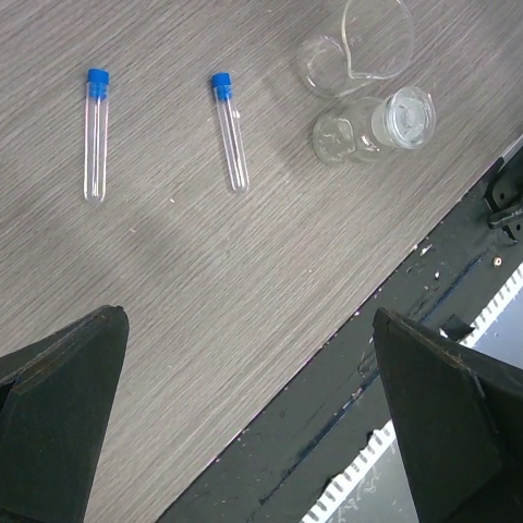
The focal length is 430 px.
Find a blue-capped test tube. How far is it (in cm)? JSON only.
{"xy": [228, 113], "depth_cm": 31.0}
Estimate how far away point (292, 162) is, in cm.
33.7
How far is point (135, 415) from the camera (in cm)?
30.9
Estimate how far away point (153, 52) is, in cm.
28.8
